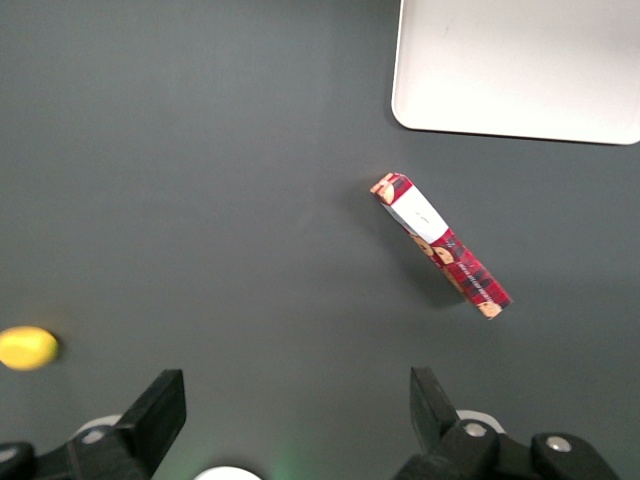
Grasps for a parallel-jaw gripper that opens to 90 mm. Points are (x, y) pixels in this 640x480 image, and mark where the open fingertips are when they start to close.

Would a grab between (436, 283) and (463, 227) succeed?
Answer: Yes

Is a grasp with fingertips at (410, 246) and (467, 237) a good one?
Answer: Yes

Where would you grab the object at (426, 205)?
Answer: [[425, 258], [458, 230]]

